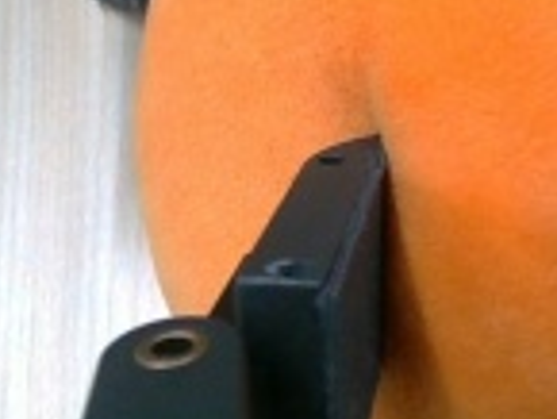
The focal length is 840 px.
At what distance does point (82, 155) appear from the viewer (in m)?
0.225

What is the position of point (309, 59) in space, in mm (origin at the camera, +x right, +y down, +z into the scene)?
(4, -18, 99)

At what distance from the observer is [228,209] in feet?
0.369

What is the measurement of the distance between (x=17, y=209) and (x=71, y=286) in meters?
0.027

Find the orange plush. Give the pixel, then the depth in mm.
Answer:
(516, 124), 82 mm

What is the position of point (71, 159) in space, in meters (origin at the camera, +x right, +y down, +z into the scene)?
(-0.049, -0.013, 0.225)

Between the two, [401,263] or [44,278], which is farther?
[44,278]

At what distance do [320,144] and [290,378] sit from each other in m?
0.034

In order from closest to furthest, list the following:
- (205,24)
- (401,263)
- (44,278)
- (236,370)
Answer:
1. (236,370)
2. (401,263)
3. (205,24)
4. (44,278)

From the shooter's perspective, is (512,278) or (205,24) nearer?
(512,278)

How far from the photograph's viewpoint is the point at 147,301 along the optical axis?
202 millimetres

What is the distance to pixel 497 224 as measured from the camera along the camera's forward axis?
8.2 cm

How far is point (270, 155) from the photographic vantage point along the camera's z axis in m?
0.105

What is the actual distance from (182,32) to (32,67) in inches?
5.36

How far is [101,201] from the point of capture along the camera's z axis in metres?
0.217

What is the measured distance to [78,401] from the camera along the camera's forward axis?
0.635 ft

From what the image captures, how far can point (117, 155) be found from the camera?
0.223 meters
